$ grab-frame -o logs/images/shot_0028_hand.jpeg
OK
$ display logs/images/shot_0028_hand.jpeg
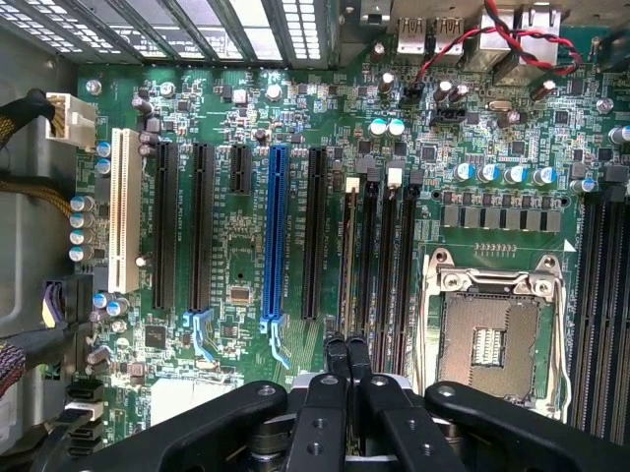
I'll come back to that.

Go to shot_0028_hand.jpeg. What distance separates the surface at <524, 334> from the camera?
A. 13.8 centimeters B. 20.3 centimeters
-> B. 20.3 centimeters
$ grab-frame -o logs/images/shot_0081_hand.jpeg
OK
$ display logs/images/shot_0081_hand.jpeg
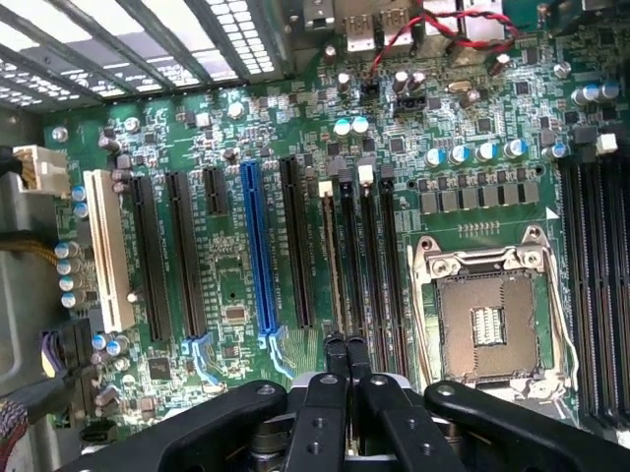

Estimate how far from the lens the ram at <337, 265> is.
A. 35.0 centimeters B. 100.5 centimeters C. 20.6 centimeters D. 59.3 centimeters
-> C. 20.6 centimeters
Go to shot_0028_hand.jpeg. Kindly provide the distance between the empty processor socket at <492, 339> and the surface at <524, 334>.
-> 1.6 centimeters
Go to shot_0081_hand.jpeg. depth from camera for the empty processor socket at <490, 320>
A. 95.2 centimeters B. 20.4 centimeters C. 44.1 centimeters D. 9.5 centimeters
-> B. 20.4 centimeters
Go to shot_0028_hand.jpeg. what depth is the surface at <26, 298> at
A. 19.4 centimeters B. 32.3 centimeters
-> A. 19.4 centimeters
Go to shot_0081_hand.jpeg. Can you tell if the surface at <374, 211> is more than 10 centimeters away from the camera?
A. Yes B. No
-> A. Yes
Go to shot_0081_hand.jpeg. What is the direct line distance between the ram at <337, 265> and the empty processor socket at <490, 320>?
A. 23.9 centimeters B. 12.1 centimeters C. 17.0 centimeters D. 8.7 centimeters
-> D. 8.7 centimeters
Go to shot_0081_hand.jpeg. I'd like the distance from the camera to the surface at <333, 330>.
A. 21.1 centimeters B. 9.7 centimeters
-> A. 21.1 centimeters
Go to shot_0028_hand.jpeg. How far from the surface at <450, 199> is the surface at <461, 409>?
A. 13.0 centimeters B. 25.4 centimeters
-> A. 13.0 centimeters
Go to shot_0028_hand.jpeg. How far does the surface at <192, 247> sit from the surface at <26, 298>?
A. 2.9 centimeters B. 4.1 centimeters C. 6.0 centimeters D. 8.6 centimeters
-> D. 8.6 centimeters
